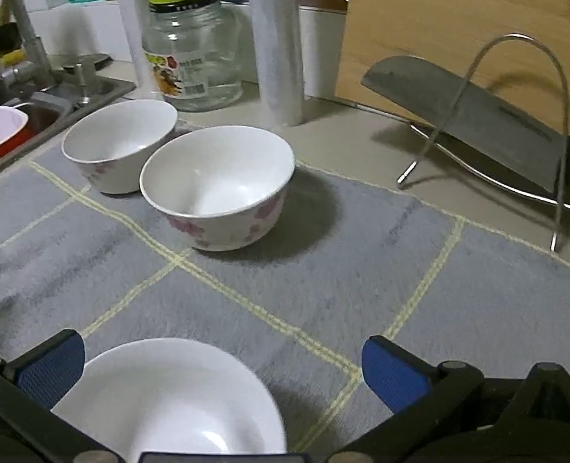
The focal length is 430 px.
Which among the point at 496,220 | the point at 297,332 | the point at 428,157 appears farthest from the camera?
the point at 428,157

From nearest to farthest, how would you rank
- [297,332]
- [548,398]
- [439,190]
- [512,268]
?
[548,398] < [297,332] < [512,268] < [439,190]

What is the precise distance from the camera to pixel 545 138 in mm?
265

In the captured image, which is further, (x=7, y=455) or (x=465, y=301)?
(x=465, y=301)

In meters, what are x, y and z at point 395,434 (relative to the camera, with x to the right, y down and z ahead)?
(0.019, 0.033, 0.065)

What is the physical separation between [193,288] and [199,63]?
10.52 inches

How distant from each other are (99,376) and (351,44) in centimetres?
31.6

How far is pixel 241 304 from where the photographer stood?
276mm

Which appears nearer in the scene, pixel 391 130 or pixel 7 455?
pixel 7 455

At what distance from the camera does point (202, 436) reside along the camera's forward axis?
0.188 meters

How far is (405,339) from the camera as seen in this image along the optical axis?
0.822ft

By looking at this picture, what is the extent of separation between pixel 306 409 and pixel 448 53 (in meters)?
0.271

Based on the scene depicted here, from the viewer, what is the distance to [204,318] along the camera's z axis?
0.881 ft

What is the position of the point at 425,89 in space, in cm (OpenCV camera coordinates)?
(11.2, -10.9, 31.3)

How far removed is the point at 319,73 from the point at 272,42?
0.098 m

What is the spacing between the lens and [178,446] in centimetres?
19.0

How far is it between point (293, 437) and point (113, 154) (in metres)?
0.322

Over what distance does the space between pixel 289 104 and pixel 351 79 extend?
0.095m

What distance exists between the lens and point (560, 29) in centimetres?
24.2

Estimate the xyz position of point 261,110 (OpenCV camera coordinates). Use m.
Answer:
(-0.025, -0.138, 0.480)

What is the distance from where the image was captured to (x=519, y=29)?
0.854ft

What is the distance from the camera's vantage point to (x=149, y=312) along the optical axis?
27.3cm
